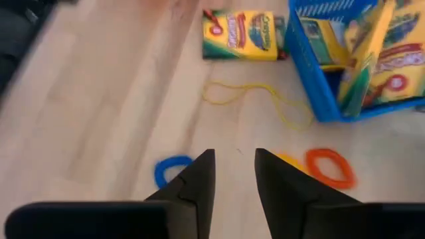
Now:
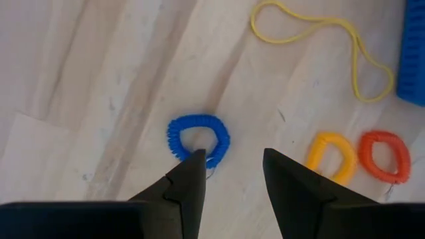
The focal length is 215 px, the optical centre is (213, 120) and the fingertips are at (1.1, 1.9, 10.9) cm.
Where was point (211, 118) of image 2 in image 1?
[185, 158]
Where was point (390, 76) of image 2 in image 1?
[307, 109]
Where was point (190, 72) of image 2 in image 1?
[168, 129]
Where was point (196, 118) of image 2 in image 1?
[174, 158]
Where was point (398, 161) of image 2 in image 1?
[344, 171]
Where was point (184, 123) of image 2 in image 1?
[166, 164]
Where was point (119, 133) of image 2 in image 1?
[119, 179]
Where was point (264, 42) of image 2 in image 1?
[213, 104]
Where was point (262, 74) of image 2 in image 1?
[217, 123]
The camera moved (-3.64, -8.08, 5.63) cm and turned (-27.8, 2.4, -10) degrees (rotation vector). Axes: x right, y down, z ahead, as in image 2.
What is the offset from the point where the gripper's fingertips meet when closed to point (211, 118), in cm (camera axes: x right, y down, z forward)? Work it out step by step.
Same point in image 1: (185, 158)
Lens distortion: small
With the camera's turn undone = (185, 158) rotated by (27.8, -2.4, 10) degrees = (177, 45)
Shift in y = 45 - 118 = -73 px
Pixels from centre = 45 - 120 = -75 px
Depth = (focal length * move down - pixels from centre * move ahead) / shift = (215 * (-8.08) - (-75) * 5.63) / (-73) = (-1737.2 - (-422.25)) / (-73) = -1314.95 / (-73) = 18.0 cm
Right of the camera = (x - centre x) * depth / focal length = (211 - 213) * 18.0 / 215 = -0.2 cm
Down from the camera = (y - centre y) * depth / focal length = (118 - 120) * 18.0 / 215 = -0.2 cm
From the fingertips = (right, down, depth) - fingertips = (-0.2, -0.2, 18.0) - (1.1, 1.9, 10.9) = (-1.3, -2.1, 7.1) cm
Between the fingers? no
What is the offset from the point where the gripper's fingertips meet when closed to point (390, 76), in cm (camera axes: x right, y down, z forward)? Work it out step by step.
Same point in image 1: (307, 109)
Lens distortion: small
With the camera's turn undone = (307, 109) rotated by (27.8, -2.4, 10) degrees = (319, 14)
Shift in x = 319 - 390 = -71 px
Pixels from centre = 319 - 213 = 106 px
Depth = (focal length * move right - pixels from centre * move ahead) / shift = (215 * (-3.64) - 106 * 5.63) / (-71) = (-782.6 - 596.78) / (-71) = -1379.38 / (-71) = 19.4 cm
Right of the camera ~ 16.2 cm
Down from the camera ~ -4.0 cm
From the fingertips = (right, down, depth) - fingertips = (16.2, -4.0, 19.4) - (1.1, 1.9, 10.9) = (15.1, -5.9, 8.5) cm
Between the fingers? no
